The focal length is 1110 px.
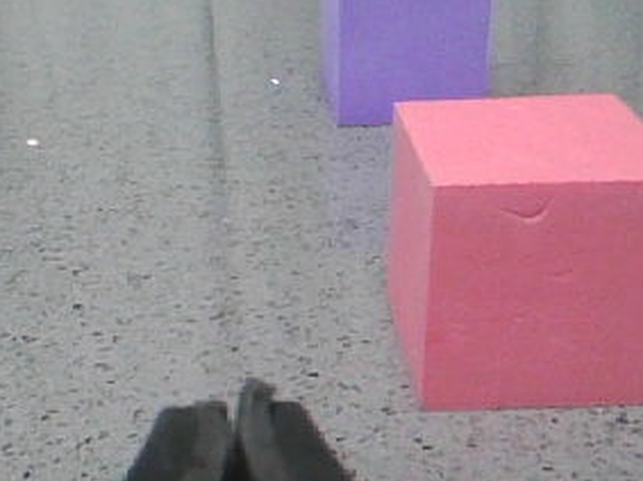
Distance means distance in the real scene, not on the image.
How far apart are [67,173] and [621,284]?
0.744 feet

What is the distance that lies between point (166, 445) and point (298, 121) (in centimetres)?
36.7

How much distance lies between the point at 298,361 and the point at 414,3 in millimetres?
196

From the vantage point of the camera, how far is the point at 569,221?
0.255 metres

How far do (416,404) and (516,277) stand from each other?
42 millimetres

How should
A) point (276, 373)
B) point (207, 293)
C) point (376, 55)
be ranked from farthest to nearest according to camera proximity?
point (376, 55) → point (207, 293) → point (276, 373)

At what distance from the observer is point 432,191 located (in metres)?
0.252

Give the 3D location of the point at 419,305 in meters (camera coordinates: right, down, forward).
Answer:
(0.024, 0.016, 0.274)

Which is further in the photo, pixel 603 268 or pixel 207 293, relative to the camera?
pixel 207 293

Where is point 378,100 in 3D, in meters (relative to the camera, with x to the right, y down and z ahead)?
(0.023, -0.057, 0.455)

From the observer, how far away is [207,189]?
0.401 meters

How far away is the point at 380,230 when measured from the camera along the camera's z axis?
1.209 feet

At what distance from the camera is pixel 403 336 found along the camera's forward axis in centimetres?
29.9

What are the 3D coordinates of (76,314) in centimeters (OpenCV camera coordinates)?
(-7.1, 2.1, 31.8)

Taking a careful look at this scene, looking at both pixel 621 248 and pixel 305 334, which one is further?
pixel 305 334

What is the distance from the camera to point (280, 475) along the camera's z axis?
3.95 inches

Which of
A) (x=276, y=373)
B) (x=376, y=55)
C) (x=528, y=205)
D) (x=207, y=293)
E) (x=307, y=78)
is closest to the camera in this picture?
(x=528, y=205)

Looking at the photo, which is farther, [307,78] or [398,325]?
[307,78]

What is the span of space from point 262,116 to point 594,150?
8.93 inches

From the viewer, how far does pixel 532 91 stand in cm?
49.8

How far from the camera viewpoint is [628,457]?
26.0 cm

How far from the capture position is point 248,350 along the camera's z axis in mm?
300

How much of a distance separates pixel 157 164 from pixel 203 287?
4.12 inches
